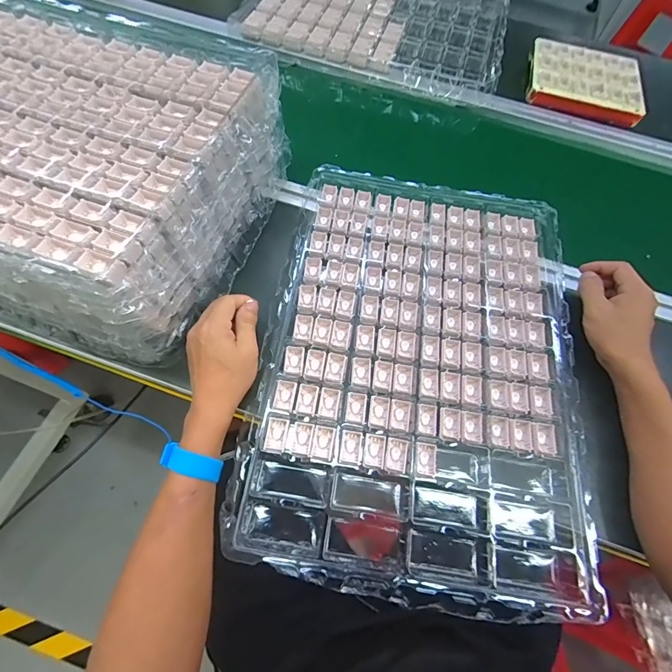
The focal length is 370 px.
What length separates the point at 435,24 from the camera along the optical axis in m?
0.753

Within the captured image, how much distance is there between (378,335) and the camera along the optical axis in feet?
1.471

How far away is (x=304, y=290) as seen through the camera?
467 millimetres

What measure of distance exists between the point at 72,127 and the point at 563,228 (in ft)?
3.769

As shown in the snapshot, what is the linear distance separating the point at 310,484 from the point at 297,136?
72.6 centimetres

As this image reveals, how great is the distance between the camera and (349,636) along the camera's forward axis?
0.386 m

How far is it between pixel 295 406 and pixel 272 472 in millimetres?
72

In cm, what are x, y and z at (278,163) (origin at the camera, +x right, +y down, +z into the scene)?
(-8.1, -24.3, 51.7)

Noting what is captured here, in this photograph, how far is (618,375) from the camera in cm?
41.6

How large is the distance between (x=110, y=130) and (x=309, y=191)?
0.813ft

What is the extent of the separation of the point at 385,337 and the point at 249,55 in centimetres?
36.9

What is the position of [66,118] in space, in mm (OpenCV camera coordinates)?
(-292, -235, 398)

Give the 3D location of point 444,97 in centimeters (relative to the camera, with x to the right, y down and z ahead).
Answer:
(19.5, -42.9, 66.0)

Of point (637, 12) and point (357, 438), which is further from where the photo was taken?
point (637, 12)

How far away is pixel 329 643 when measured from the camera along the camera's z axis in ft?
1.250

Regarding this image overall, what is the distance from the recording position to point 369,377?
0.421 m

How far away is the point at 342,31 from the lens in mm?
708

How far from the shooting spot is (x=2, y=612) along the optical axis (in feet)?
2.918

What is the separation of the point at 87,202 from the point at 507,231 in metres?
0.510

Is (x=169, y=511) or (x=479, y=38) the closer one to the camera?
(x=169, y=511)

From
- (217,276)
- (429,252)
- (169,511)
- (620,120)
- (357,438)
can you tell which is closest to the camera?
(169,511)

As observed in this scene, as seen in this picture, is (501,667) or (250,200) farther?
(250,200)

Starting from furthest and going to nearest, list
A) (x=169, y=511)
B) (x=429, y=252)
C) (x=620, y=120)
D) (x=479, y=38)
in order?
(x=479, y=38)
(x=620, y=120)
(x=429, y=252)
(x=169, y=511)
